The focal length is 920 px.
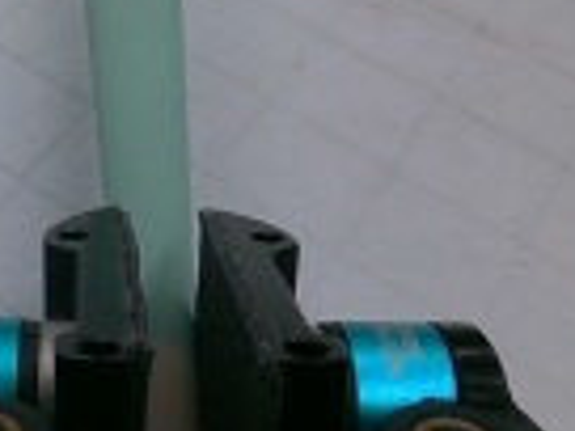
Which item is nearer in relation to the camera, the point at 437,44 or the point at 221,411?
the point at 221,411

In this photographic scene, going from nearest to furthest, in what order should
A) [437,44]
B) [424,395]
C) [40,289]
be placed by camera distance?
[424,395] → [40,289] → [437,44]

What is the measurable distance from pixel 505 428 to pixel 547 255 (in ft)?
0.297

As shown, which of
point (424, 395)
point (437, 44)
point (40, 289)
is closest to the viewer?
point (424, 395)

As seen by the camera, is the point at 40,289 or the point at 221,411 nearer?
the point at 221,411

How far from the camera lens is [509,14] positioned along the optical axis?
0.188 meters

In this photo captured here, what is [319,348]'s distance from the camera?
0.076 m

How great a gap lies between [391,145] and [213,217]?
6.7 centimetres

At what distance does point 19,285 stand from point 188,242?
4.4 centimetres

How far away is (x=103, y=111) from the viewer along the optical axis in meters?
0.109

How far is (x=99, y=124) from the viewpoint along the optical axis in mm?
109

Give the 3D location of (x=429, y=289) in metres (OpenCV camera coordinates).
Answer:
(0.021, 0.012, 0.151)

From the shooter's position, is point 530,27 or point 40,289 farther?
point 530,27

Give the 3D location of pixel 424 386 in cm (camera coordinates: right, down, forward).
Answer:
(1.0, 1.4, 7.7)

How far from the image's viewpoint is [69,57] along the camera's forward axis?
0.520 feet

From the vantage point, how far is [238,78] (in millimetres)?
165

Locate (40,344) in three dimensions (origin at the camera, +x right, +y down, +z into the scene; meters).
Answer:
(-0.020, 0.011, 0.074)

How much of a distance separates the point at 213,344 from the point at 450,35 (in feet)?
0.358

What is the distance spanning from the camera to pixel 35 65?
0.156 metres

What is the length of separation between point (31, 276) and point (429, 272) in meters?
0.062

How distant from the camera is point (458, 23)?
184 mm

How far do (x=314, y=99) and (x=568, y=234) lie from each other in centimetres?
4.7

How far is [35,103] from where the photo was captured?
0.152 meters
